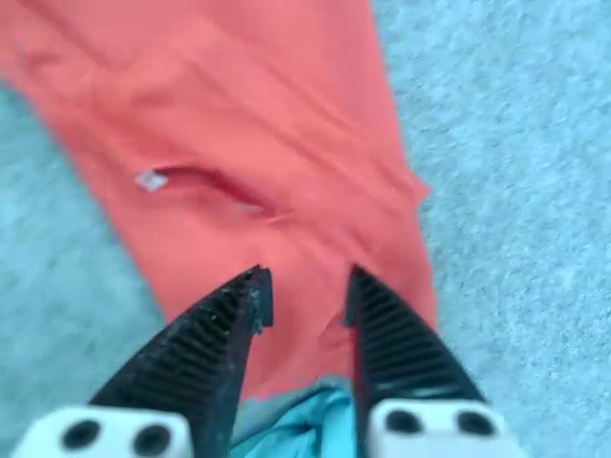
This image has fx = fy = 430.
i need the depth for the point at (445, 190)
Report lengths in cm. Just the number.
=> 20.3
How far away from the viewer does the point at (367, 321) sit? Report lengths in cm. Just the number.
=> 10.6
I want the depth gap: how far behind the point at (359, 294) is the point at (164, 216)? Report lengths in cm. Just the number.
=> 5.5
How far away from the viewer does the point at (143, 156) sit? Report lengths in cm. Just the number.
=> 16.1
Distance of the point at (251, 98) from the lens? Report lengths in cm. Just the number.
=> 16.7
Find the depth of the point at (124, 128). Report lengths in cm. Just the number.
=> 16.0
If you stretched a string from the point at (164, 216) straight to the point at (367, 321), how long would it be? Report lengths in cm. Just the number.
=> 10.0
